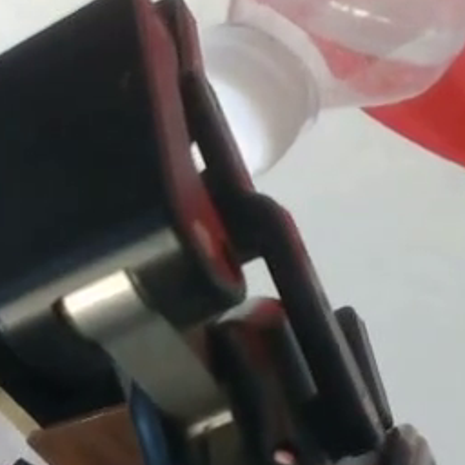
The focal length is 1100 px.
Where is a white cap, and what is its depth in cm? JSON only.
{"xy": [266, 91], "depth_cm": 24.6}
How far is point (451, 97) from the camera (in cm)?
49.3
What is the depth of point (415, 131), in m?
0.502
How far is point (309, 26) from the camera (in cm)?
26.2
